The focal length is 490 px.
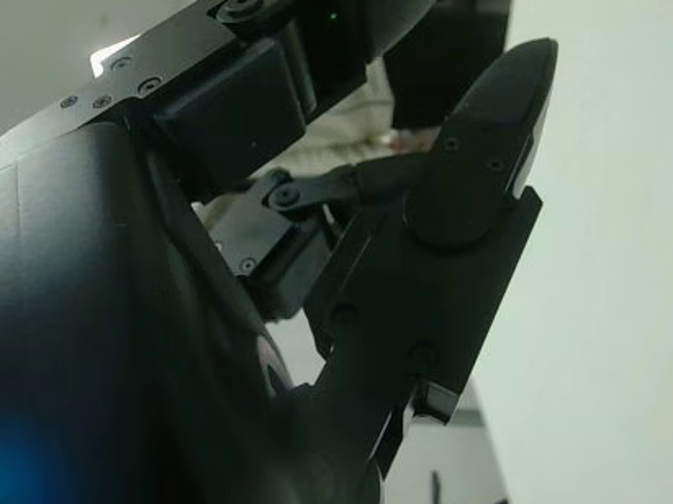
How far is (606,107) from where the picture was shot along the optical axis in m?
0.382

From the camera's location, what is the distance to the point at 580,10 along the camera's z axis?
41.8 centimetres

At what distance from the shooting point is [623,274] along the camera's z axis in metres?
0.370

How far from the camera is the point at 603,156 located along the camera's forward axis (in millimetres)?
391

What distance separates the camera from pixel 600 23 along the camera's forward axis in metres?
0.386

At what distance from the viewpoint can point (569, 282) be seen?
1.526 feet

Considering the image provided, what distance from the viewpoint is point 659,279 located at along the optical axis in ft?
1.077

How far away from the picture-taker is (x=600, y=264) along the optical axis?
1.326ft

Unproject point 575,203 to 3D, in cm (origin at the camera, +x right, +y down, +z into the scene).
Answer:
(20.8, -4.2, 44.3)

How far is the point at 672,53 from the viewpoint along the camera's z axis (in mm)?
304
